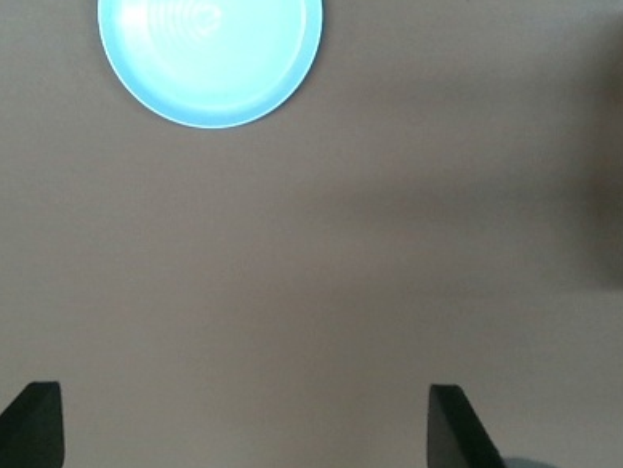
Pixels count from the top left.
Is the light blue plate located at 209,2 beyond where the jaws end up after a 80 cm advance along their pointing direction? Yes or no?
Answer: No
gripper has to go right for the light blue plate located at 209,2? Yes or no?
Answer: No
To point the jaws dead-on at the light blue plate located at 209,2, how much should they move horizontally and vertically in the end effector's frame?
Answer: Left: 5.4 cm, up: 18.4 cm
